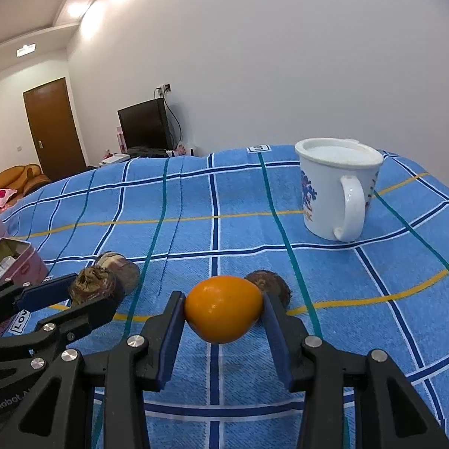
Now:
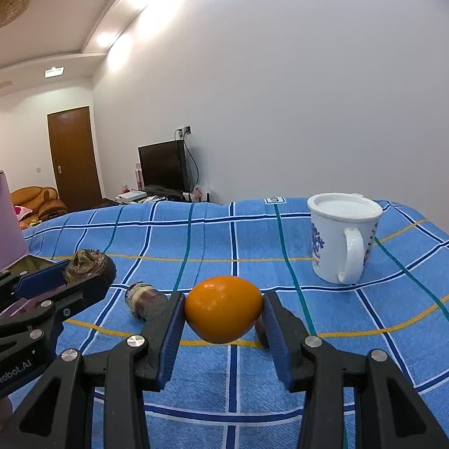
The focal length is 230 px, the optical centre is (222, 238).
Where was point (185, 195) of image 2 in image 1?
[168, 153]
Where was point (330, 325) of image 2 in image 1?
[328, 292]
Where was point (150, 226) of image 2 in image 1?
[123, 188]
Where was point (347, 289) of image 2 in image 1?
[344, 246]
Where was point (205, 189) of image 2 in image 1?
[189, 145]
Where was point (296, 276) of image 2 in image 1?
[286, 232]
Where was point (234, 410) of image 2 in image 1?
[216, 402]
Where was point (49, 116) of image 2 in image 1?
[25, 93]
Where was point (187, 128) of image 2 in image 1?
[166, 85]
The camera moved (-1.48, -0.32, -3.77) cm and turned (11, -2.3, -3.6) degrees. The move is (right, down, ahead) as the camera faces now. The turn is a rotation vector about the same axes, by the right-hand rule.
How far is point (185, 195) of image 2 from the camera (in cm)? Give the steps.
Same point in image 1: (168, 153)
Lens distortion: too large to triangulate
Depth ≈ 173.9 cm
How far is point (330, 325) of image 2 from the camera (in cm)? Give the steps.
Same point in image 1: (328, 292)
Lens distortion: too large to triangulate
Depth ≈ 20.0 cm
